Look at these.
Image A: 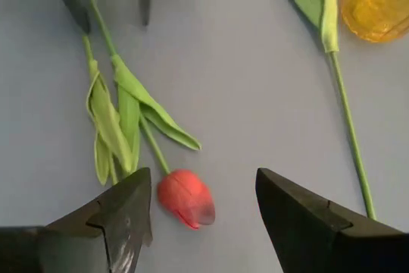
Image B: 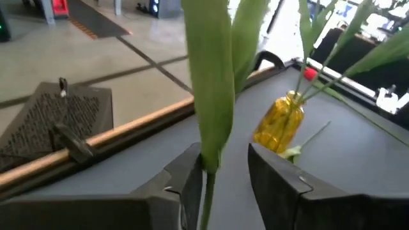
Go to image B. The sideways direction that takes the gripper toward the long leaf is right.
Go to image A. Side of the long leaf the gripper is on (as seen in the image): right
